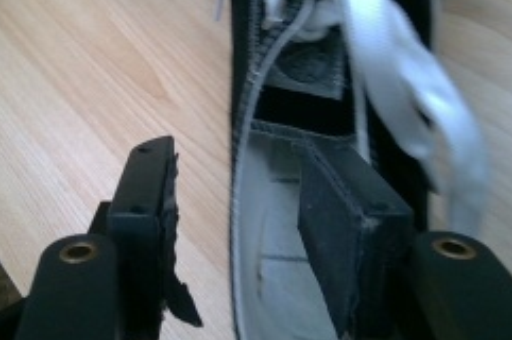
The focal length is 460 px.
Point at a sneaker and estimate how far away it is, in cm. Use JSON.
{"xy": [345, 94], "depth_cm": 13.8}
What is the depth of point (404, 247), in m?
0.070
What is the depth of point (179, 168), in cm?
21.7
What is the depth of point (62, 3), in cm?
26.9
